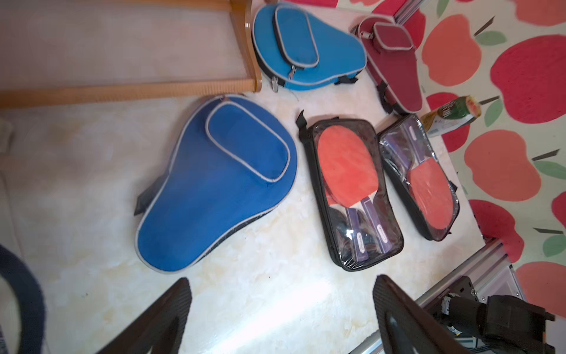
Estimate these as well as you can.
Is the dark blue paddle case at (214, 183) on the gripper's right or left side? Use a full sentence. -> To grasp the dark blue paddle case at (214, 183), the jaws have to slide left.
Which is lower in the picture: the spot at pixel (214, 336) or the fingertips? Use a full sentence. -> In the picture, the spot at pixel (214, 336) appears lower than the fingertips.
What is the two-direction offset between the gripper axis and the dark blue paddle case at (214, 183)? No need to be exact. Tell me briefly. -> Move 10 cm left and 5 cm down.
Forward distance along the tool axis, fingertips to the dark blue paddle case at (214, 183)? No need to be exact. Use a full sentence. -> Along the tool axis, the dark blue paddle case at (214, 183) sits beyond the tool tip by 19 cm.
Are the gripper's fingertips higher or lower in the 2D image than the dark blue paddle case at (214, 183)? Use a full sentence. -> In the 2D image, the gripper's fingertips appear lower than the dark blue paddle case at (214, 183).
